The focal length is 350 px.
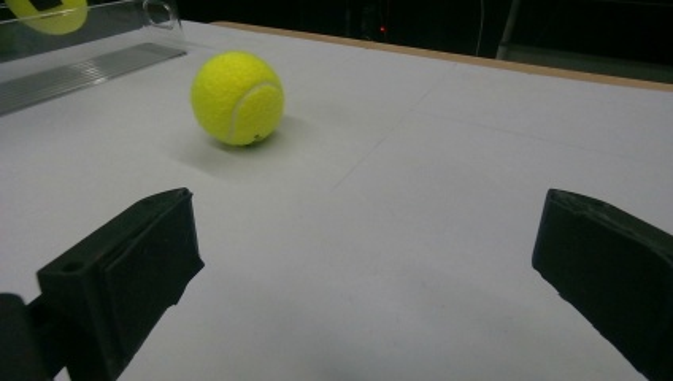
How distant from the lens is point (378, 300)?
0.515 feet

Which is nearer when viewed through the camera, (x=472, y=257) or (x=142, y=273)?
(x=142, y=273)

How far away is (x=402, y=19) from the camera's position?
1639 mm

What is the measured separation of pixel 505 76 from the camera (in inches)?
14.53

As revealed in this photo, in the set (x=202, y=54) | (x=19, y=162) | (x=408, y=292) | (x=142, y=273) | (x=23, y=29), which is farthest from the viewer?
(x=202, y=54)

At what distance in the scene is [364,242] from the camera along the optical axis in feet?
0.608

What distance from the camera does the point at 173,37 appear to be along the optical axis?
0.420 m

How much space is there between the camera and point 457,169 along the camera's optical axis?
0.238 m

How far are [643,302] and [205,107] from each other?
233mm

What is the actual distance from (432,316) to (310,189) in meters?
0.107

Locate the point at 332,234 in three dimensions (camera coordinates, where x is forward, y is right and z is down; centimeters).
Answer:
(19.0, -0.2, 2.4)

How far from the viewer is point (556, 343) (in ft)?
0.460

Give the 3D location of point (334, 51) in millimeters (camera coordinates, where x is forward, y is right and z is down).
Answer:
(442, -2, -178)

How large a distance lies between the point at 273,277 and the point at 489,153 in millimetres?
180

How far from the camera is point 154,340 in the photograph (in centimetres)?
14.2

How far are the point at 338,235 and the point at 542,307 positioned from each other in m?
0.101

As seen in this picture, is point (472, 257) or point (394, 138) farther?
point (394, 138)

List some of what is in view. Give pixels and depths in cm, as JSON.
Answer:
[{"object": "ball", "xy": [237, 97], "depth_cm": 22.5}]
